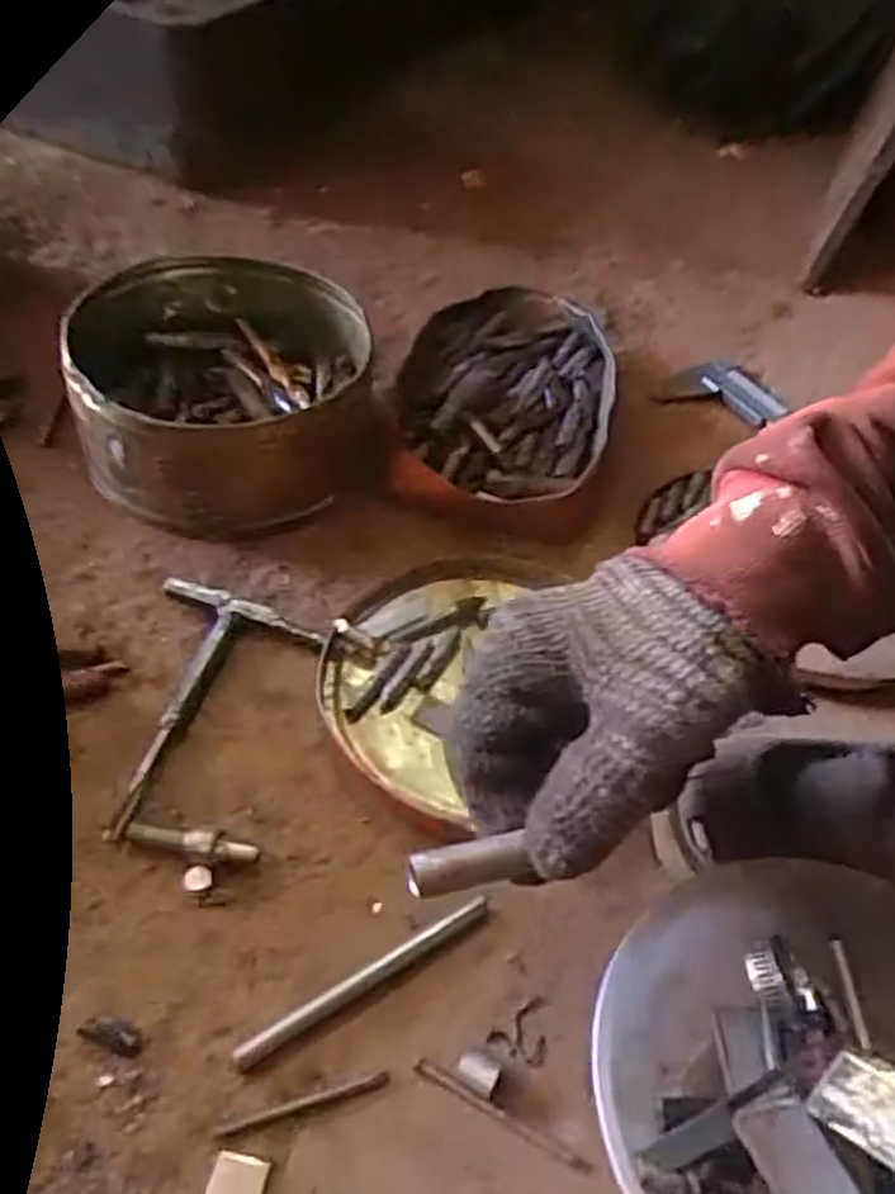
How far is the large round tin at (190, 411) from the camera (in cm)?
57.6
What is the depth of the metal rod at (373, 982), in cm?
37.7
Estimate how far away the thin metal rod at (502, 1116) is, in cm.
34.9
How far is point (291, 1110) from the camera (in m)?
0.340
